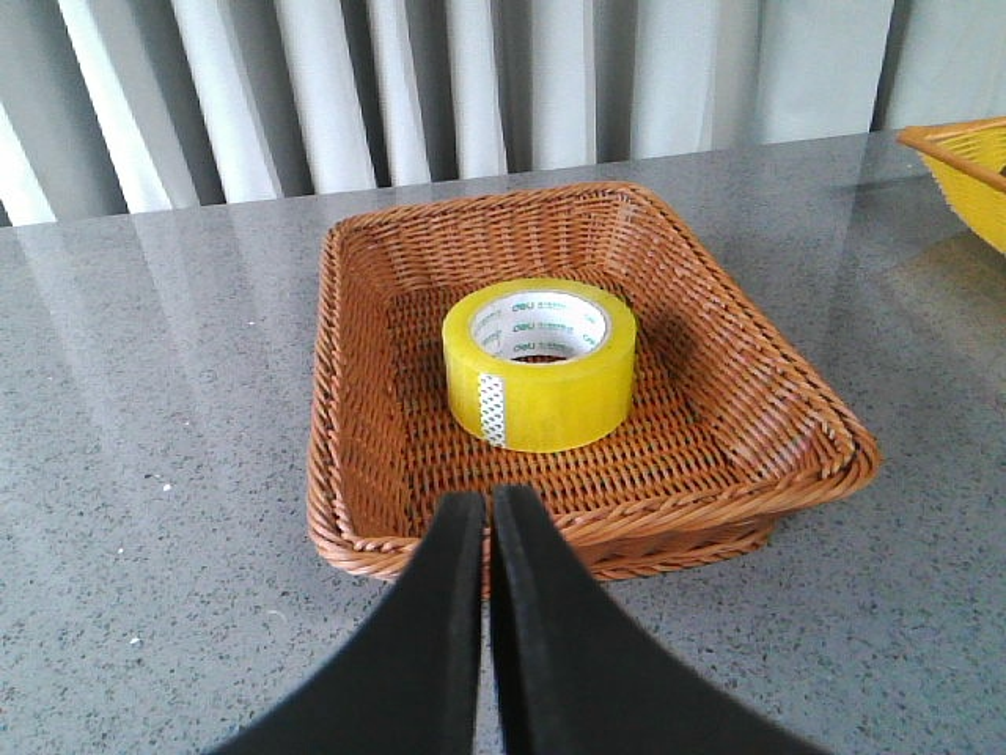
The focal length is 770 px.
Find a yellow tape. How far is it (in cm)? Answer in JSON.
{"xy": [519, 405], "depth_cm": 39.8}
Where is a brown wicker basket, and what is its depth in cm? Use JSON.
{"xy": [734, 439], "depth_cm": 40.0}
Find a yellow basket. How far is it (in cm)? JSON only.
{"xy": [980, 142], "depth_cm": 63.3}
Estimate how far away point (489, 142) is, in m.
0.77
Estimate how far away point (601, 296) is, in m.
0.45
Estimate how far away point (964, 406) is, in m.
0.44
